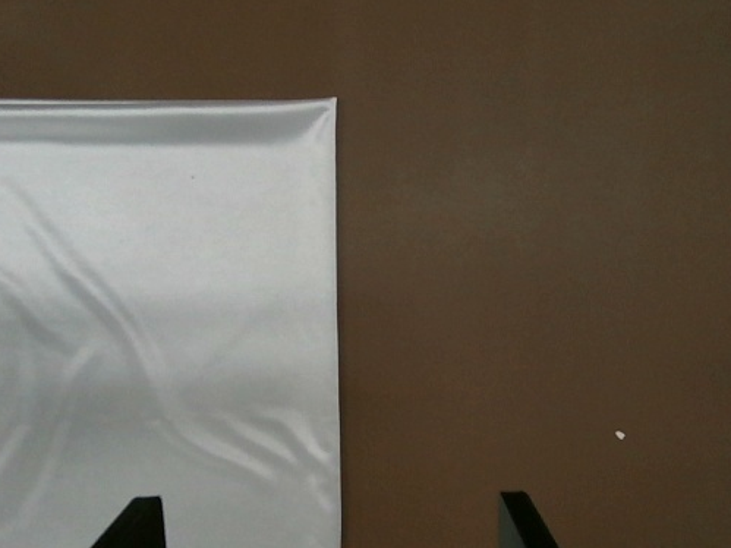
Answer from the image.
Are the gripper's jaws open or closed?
The gripper's jaws are open.
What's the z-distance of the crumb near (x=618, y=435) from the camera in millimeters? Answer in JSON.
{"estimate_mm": 594}
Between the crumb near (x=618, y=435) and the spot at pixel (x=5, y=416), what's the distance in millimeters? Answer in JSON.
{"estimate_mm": 657}
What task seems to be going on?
Possibly handling or folding fabric
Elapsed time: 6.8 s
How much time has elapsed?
The elapsed time is 6.8 s.
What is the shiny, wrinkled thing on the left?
A silvery-white satiny cloth
